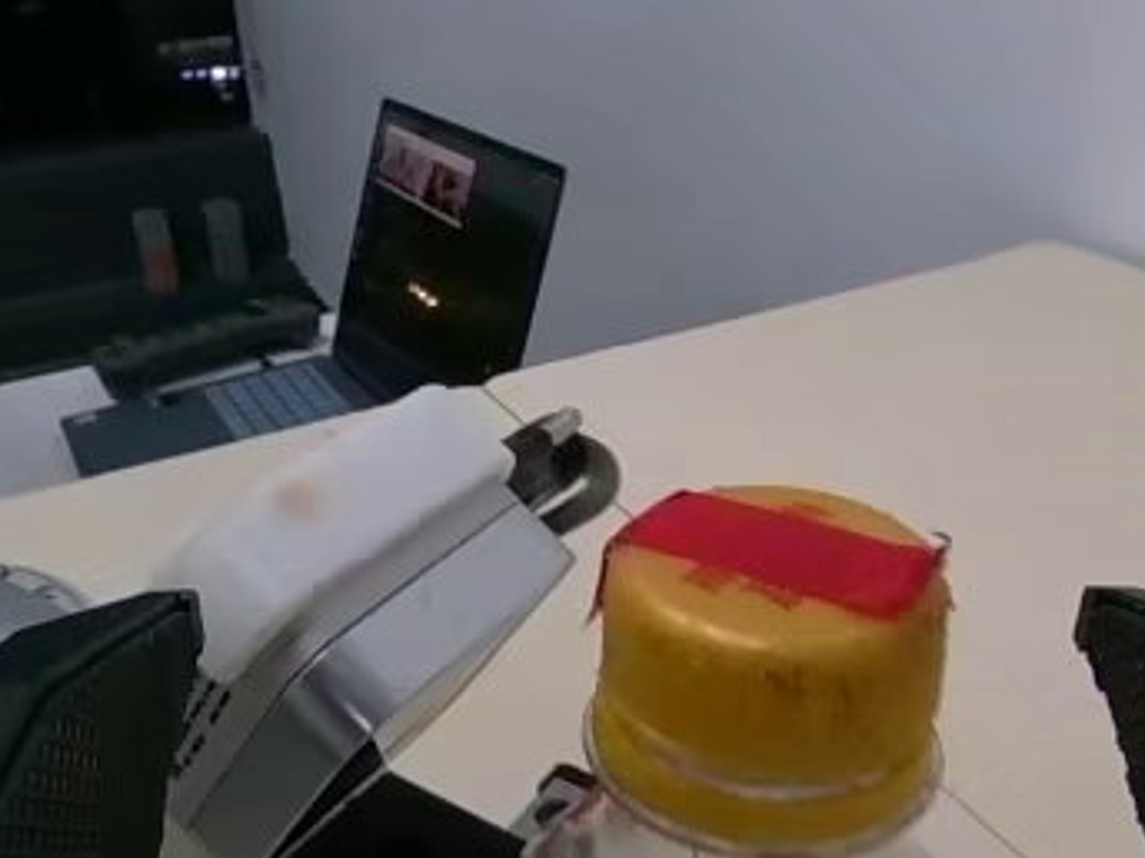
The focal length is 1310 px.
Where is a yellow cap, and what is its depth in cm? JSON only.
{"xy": [767, 719], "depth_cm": 9.3}
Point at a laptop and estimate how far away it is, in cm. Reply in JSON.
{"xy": [454, 221], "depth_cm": 89.3}
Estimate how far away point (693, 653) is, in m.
0.093
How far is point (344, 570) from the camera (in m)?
0.115
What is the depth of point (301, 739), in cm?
11.7
